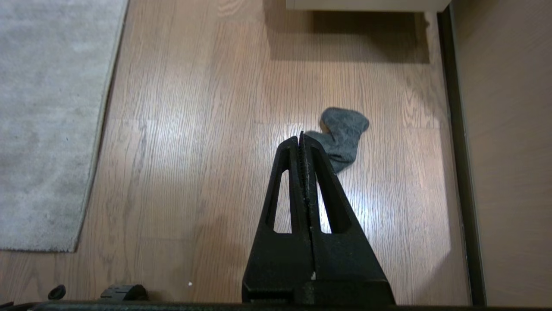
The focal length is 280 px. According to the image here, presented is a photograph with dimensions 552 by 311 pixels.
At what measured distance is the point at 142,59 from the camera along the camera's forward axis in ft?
2.54

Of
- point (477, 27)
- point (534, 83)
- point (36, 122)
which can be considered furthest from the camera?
point (36, 122)

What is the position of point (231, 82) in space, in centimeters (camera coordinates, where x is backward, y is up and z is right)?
(-75.2, 19.2, -12.0)

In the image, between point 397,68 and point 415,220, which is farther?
point 397,68

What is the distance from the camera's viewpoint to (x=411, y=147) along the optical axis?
2.326 feet

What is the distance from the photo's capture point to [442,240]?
652 mm

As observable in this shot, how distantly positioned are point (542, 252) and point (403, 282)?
26.5 cm

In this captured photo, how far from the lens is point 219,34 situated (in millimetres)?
790

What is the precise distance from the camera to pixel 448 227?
66.0 centimetres

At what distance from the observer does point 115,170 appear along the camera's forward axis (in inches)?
27.54

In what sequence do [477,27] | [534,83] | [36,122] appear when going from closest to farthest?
[534,83] → [477,27] → [36,122]

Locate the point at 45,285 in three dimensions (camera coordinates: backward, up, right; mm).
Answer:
(-636, -305, -534)

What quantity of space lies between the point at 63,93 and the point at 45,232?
36.0 centimetres

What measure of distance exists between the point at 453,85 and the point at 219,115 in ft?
2.02

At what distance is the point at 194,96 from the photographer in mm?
744

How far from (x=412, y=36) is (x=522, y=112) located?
391 millimetres

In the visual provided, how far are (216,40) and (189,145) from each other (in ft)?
1.02

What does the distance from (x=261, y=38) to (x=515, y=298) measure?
81.2 centimetres

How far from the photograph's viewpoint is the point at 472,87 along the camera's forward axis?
646 mm

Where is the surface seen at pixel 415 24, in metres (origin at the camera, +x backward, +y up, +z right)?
(-0.803, 0.374, 0.408)

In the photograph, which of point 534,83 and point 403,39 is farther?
point 403,39

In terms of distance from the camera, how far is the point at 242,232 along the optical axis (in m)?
0.66
